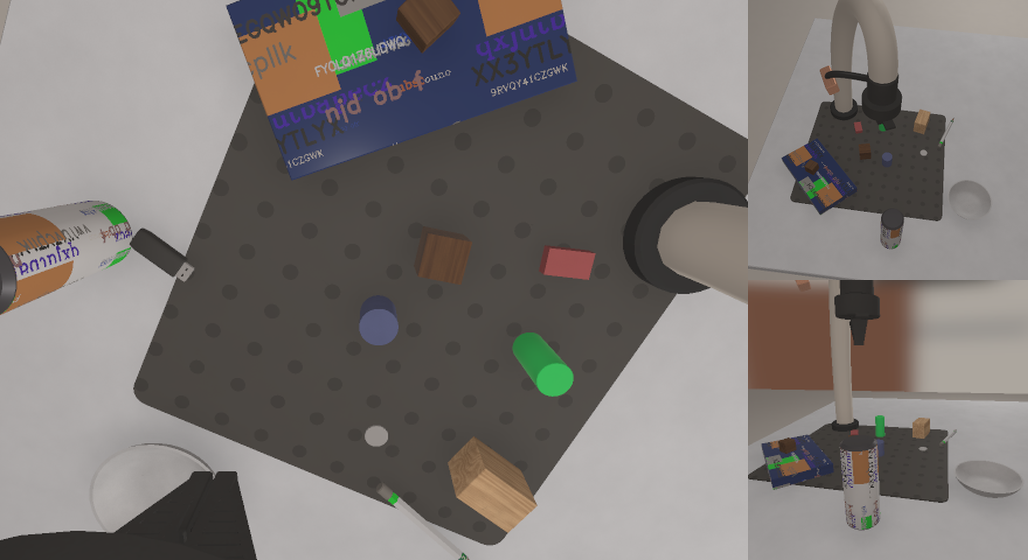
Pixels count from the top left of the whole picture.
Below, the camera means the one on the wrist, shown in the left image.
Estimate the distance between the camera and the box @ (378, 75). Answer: 31.7 cm
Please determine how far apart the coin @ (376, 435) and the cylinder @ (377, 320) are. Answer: 12.7 cm
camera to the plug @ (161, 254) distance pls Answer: 36.2 cm
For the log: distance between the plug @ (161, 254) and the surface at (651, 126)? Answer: 38.8 cm
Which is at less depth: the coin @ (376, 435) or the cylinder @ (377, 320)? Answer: the cylinder
